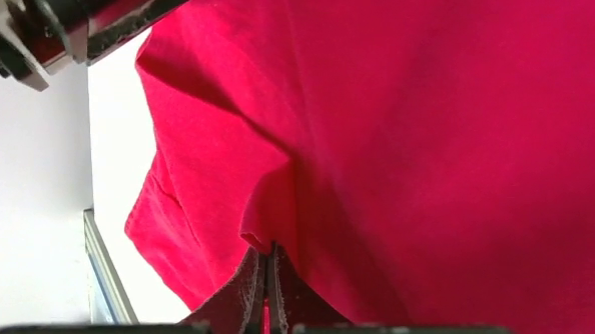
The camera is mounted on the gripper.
Please report the left/right offset of the cloth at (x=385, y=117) from the gripper. I need it in cm. Digits only. Use signs: + is left. -3.4
Range to the cloth in cm? Digits only. 11.0
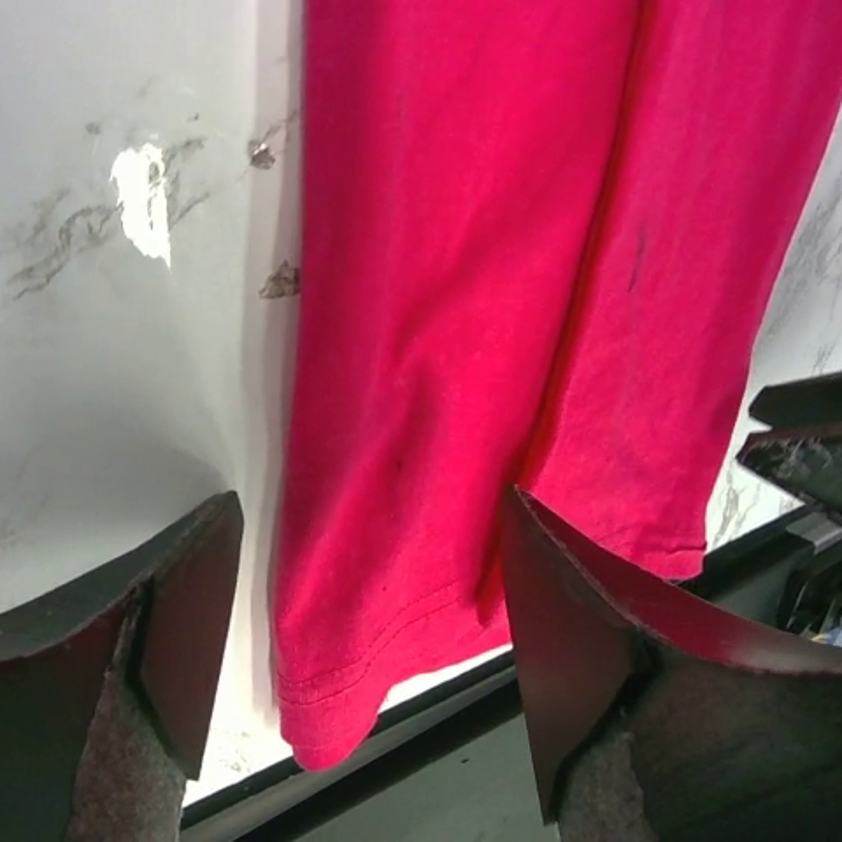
Please report the left/right offset of the cloth at (x=528, y=167) from the gripper. I need it in cm. Digits only. Positive means left. -3.8
Range to the cloth at (x=528, y=167) in cm? Digits only. 15.9
